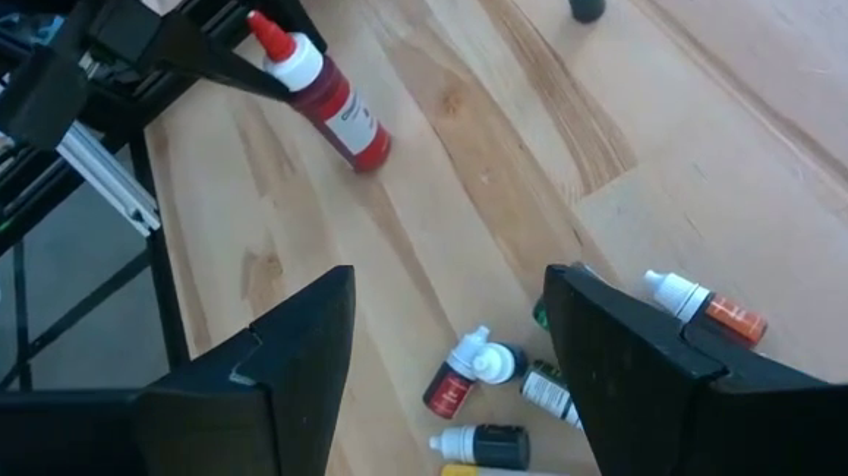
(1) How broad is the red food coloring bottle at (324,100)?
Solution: 3.0 cm
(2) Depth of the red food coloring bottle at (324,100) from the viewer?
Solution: 24.8 cm
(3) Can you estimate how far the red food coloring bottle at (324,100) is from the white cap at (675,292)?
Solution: 18.9 cm
